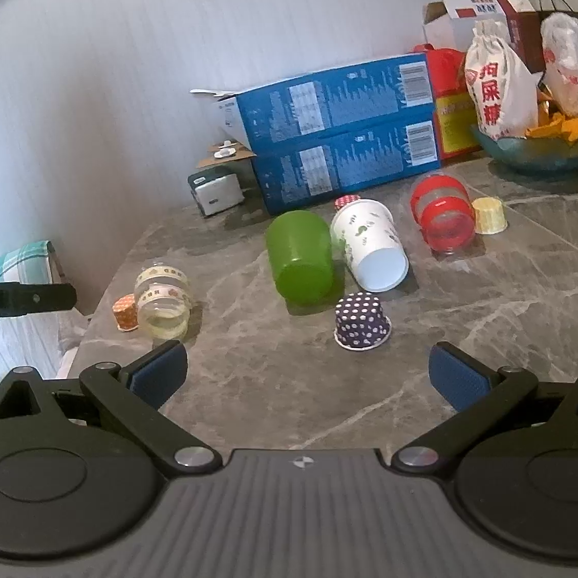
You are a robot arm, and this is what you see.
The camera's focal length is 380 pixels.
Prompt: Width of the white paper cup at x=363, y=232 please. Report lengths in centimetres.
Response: About 5.5 centimetres, judging by the image.

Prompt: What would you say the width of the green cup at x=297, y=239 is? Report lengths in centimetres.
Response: Something like 6.3 centimetres.

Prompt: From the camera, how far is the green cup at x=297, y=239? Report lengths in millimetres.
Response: About 381 millimetres from the camera.

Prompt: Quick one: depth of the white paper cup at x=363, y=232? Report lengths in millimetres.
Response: Its depth is about 363 millimetres.

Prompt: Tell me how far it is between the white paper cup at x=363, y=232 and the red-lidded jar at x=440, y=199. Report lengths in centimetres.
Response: The distance is about 9.5 centimetres.

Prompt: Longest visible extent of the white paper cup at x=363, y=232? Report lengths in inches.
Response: Maybe 3.9 inches.

